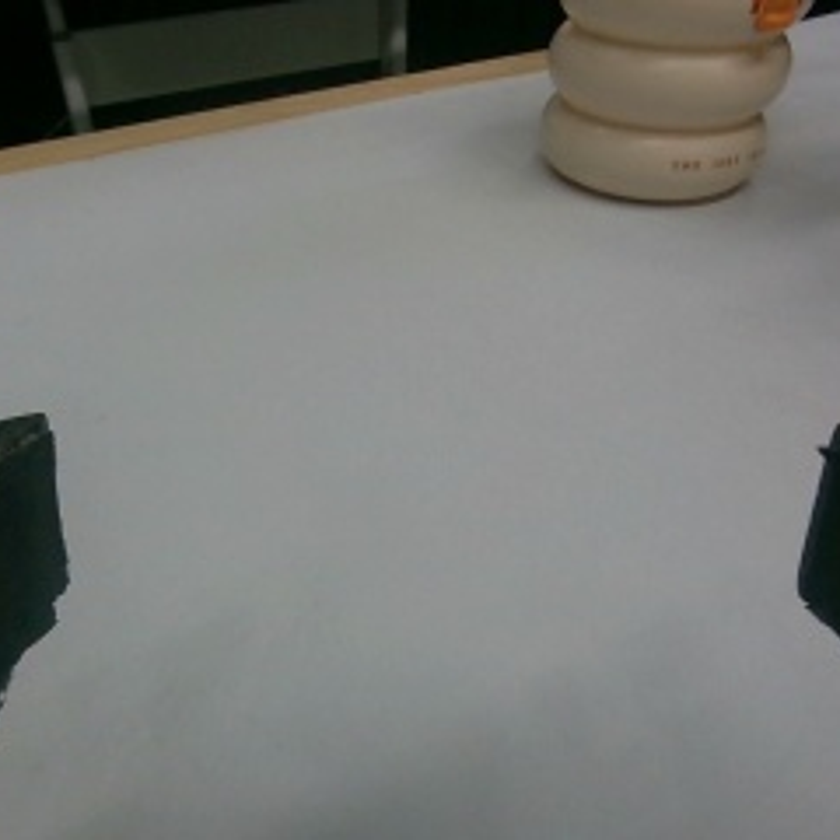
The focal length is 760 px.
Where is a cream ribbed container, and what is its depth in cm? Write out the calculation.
Location: (673, 68)
Edges: (554, 101), (771, 101)
Apparent size = 771 - 554 = 217 px
Actual size ≈ 9.0 cm
Depth = focal length × actual size / apparent size = 760 × 9.0 / 217 = 31.5 cm
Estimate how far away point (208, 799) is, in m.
0.148
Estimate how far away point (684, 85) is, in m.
0.306
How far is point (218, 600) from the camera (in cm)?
18.3
